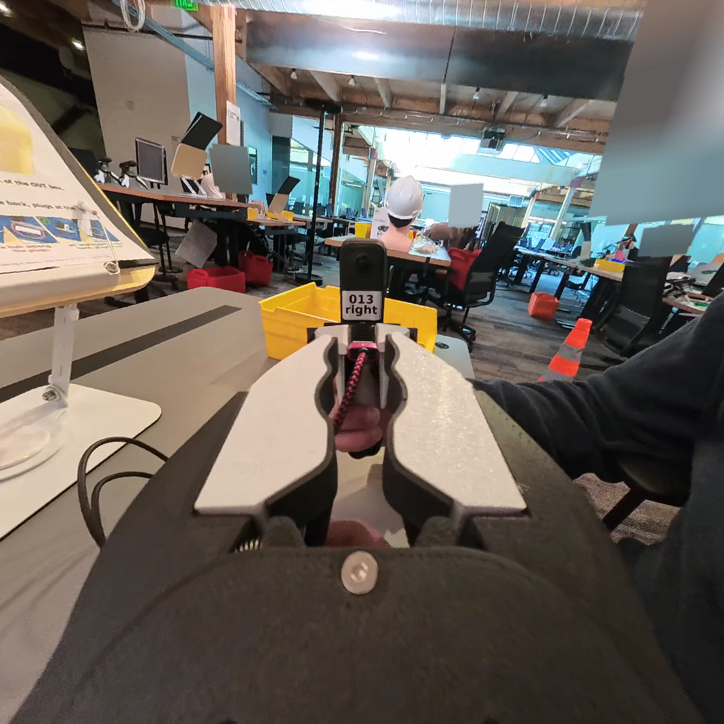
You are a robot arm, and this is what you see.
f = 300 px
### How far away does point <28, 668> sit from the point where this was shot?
0.17 metres

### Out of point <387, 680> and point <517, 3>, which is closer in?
point <387, 680>

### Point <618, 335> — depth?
2.16 metres

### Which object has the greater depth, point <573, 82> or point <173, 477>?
point <573, 82>

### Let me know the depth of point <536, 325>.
3.86 metres

